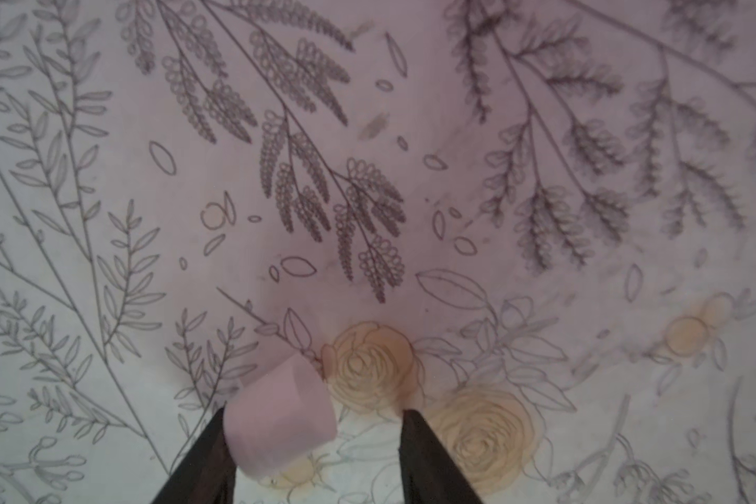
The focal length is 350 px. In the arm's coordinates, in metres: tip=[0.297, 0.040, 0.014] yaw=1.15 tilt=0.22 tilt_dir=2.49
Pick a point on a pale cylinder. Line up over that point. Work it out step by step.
Pale cylinder: at (282, 419)
Spot straight below the gripper: (326, 408)
Offset right in the image ≈ -0.011 m
Offset up in the image ≈ 0.012 m, ignoring height (the point only appears below the landing spot because of the viewpoint)
Image right, in the arm's axes = (cos(yaw), sin(yaw)) = (cos(1.15), sin(1.15)) = (0.408, 0.913)
Image up, in the arm's axes = (-sin(yaw), cos(yaw)) = (-0.913, 0.408)
Move = offset right × image right + offset up × image up = -0.011 × (0.408, 0.913) + 0.012 × (-0.913, 0.408) = (-0.015, -0.005) m
Goal = tip + move = (0.297, 0.040) + (-0.015, -0.005) = (0.282, 0.035) m
Length of the move = √((-0.015)² + (-0.005)²) = 0.016 m
Lined up to begin with (within 0.02 m)? 0.016 < 0.02, so yes
